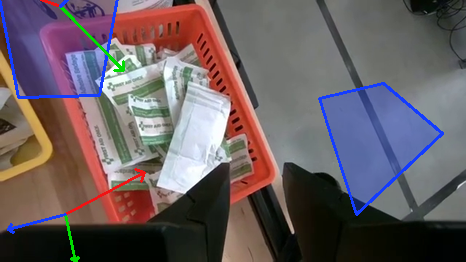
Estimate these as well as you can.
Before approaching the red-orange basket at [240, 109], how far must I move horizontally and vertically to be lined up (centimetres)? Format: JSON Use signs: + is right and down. {"right_cm": -0.8, "down_cm": -0.6}
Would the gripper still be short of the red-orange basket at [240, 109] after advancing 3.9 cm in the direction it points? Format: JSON {"value": true}
